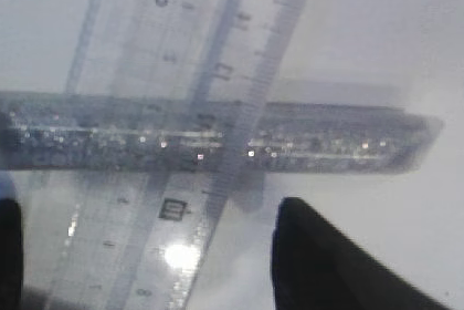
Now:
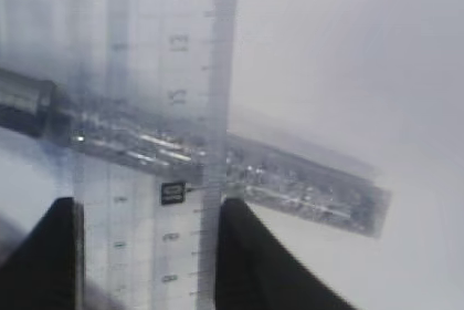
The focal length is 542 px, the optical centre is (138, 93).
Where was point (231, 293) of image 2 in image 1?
on the gripper
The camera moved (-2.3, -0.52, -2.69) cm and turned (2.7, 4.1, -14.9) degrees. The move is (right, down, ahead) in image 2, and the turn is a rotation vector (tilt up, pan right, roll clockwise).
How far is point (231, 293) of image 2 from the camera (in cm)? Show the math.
In image 1: it moves with the camera, so can't triangulate
Depth ≈ 9.9 cm
